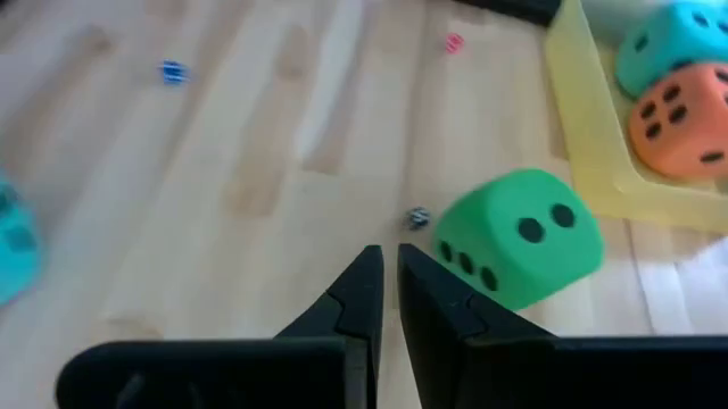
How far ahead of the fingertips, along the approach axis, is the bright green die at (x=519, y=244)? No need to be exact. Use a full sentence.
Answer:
For the fingertips to be even with the bright green die at (x=519, y=244), the arm must advance 10 cm.
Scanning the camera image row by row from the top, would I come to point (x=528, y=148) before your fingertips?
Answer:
Yes.
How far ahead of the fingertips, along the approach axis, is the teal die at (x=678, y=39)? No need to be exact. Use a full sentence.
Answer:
For the fingertips to be even with the teal die at (x=678, y=39), the arm must advance 30 cm.
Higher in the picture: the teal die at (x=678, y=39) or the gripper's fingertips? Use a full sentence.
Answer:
The teal die at (x=678, y=39) is higher in the picture.
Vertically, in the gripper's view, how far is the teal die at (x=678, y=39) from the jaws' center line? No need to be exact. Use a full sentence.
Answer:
From the hand camera's perspective, the teal die at (x=678, y=39) is offset from the gripper centerline by 8 cm up.
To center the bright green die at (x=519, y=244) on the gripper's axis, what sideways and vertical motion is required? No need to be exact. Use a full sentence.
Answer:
To line the gripper up with the bright green die at (x=519, y=244) in its own frame, it should move 8 cm right and 4 cm down.
